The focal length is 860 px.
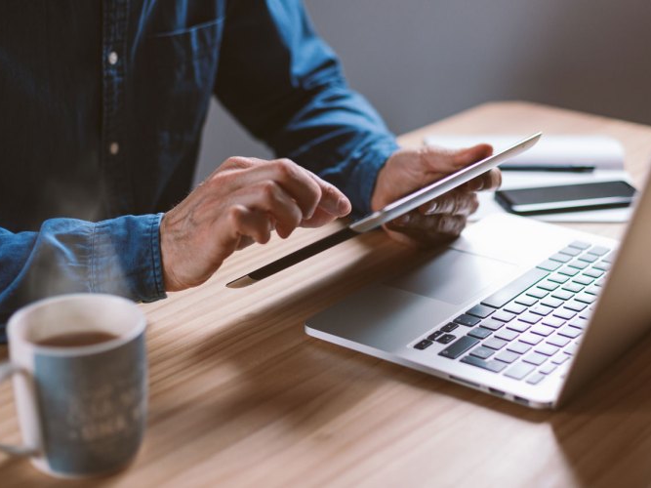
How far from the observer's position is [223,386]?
721 mm

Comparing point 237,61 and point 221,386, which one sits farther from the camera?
point 237,61

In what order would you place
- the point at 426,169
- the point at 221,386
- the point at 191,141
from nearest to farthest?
the point at 221,386 < the point at 426,169 < the point at 191,141

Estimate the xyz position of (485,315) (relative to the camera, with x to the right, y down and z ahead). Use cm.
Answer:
(15, 7, 81)

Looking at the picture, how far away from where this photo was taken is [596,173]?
4.20 feet

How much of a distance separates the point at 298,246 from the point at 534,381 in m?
0.40

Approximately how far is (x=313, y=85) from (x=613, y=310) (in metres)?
0.81

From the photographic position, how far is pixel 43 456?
0.58 metres

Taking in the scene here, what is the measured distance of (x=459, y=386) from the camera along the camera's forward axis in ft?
2.35

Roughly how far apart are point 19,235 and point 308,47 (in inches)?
27.5

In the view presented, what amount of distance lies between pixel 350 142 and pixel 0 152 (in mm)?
473

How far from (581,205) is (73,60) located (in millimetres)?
685

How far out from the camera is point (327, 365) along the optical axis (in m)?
0.75

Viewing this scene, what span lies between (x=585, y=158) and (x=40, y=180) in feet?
2.60

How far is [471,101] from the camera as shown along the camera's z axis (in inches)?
98.9

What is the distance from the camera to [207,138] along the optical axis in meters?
2.22

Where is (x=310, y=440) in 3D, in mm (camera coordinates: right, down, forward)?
(-11, 148, 646)

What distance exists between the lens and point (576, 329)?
79cm

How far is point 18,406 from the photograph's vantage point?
0.57 meters

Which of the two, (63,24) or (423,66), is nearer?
(63,24)

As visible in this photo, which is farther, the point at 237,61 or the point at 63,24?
the point at 237,61

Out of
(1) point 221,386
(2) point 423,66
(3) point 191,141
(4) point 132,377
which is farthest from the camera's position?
(2) point 423,66

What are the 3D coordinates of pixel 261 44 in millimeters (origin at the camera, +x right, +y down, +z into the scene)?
(-101, -313, 1346)
